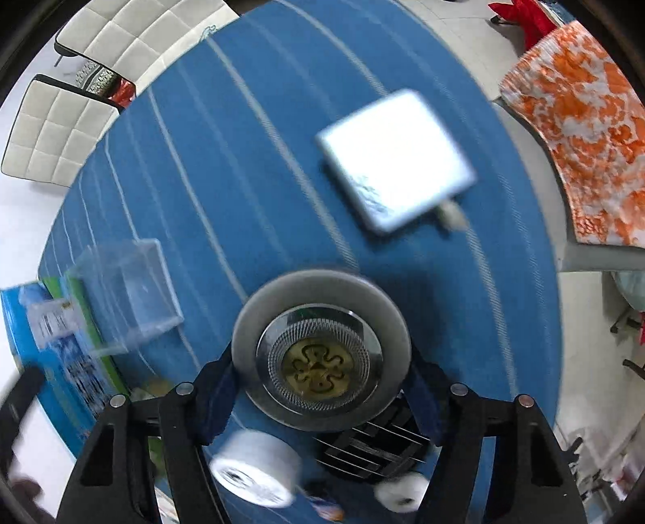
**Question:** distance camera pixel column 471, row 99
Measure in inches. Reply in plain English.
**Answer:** In camera coordinates, pixel column 471, row 99 has a depth of 4.1 inches.

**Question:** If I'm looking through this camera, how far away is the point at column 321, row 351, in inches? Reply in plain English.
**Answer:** The distance between the lens and the point at column 321, row 351 is 3.4 inches.

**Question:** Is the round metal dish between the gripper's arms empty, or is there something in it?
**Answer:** It has a gold-coloured piece in the middle of it.

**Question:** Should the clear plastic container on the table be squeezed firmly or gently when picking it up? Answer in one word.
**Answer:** Gently

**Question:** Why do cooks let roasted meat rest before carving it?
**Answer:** So it keeps more of its juices

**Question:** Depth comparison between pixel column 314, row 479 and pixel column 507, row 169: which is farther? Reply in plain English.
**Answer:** Of the pair pixel column 314, row 479 and pixel column 507, row 169, the one farther out is pixel column 314, row 479.

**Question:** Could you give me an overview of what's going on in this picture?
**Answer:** A black gripper reaches in over a round table covered with a blue striped cloth, where a round metal dish sits between its arms. Around it are a shiny square object, a clear plastic container, white rolls and a black slotted item. Cream padded seats and an orange-and-white patterned cloth can be seen beyond the table.

